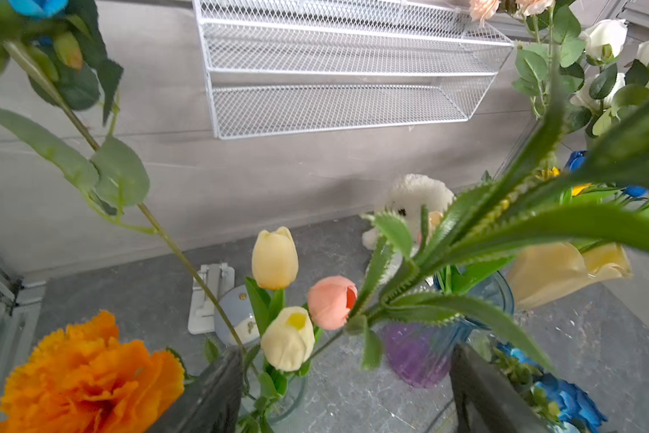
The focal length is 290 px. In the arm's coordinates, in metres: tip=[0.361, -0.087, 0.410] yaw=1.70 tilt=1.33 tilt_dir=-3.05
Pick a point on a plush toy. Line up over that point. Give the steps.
Plush toy: at (414, 190)
Spot straight below the gripper: below the image
Offset right in the image ≈ 0.143 m
Offset up in the image ≈ 0.332 m
Image right, in the arm's axes = (cos(yaw), sin(yaw)) = (cos(1.70), sin(1.70)) = (-0.129, 0.992)
Image up, in the arm's axes = (-sin(yaw), cos(yaw)) = (-0.992, -0.129)
Move = offset right · image right + offset up · image up = 0.143 · (-0.129, 0.992) + 0.332 · (-0.992, -0.129) = (-0.348, 0.099) m
Goal = tip + move = (0.361, -0.087) + (-0.348, 0.099) = (0.013, 0.012) m
Length of the move = √((-0.348)² + 0.099²) = 0.362 m
Lined up before the move (within 0.02 m)? 0.362 ≥ 0.02, so no
